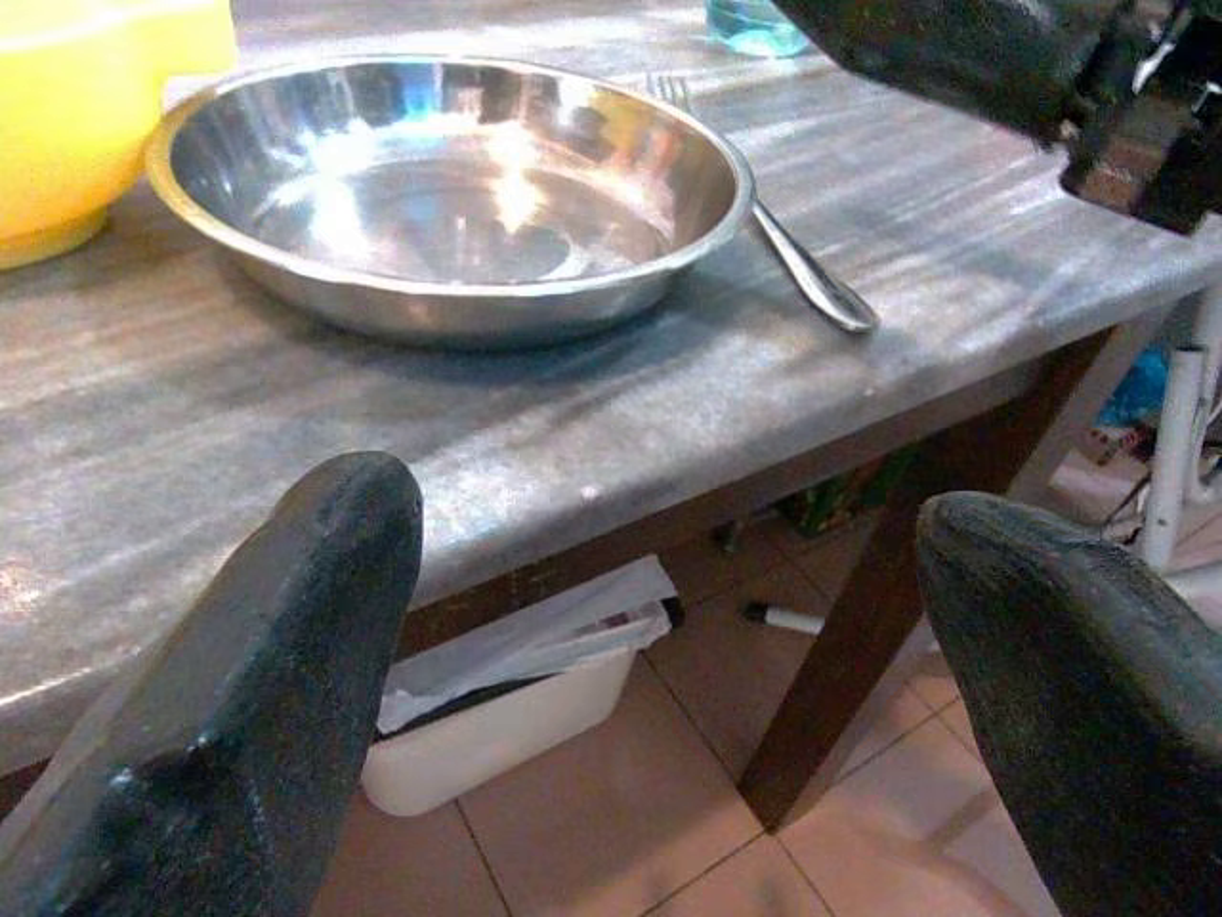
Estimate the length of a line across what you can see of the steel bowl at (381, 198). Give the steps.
Physical size ≈ 14.9 cm
Endpoints: (155, 187), (743, 216)
Apparent size = √((743 − 155)² + (216 − 187)²) = 589 px
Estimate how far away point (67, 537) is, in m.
0.148
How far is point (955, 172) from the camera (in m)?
0.333
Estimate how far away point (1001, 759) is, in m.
0.081
